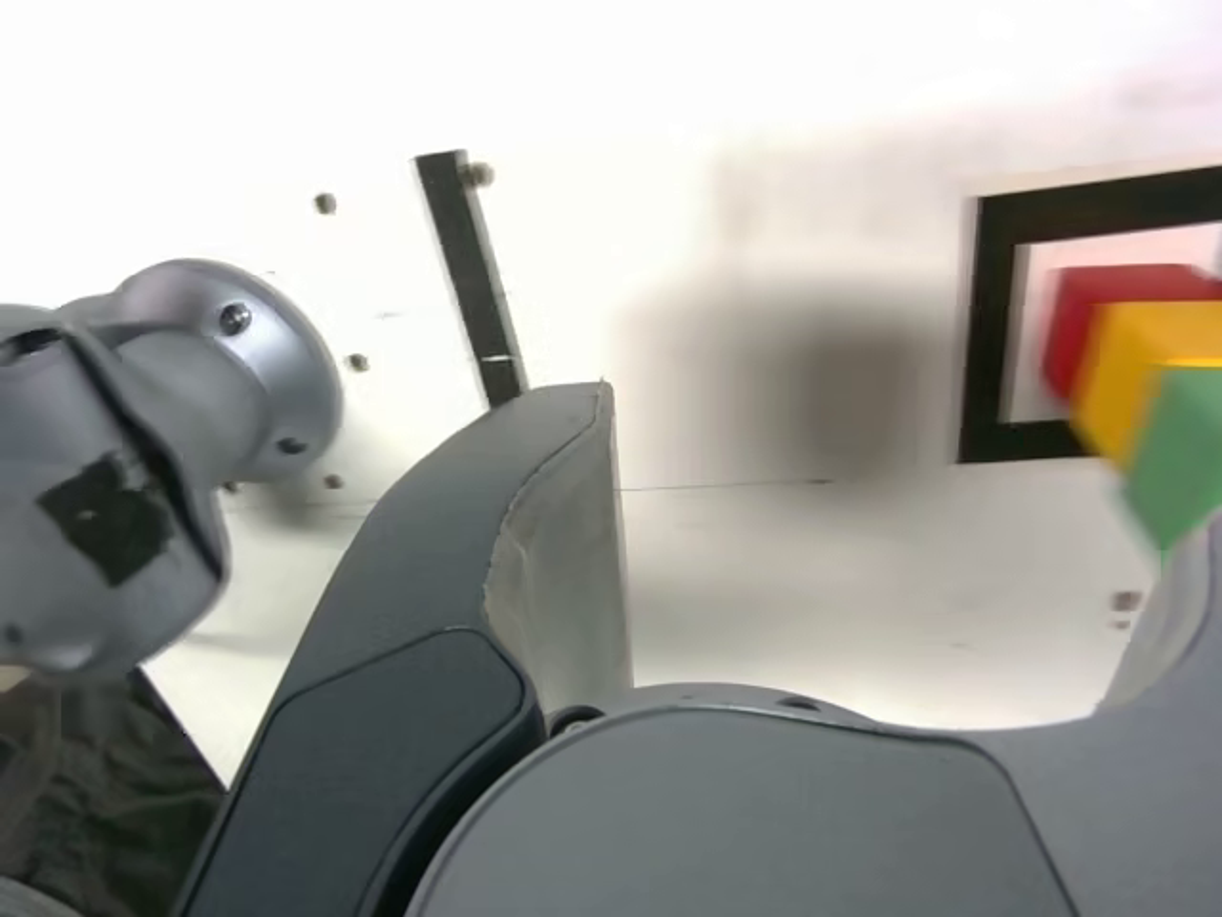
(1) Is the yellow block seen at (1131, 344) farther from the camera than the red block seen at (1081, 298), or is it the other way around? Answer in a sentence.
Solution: Ranking the yellow block seen at (1131, 344) and the red block seen at (1081, 298) by depth, the farther comes out as the red block.
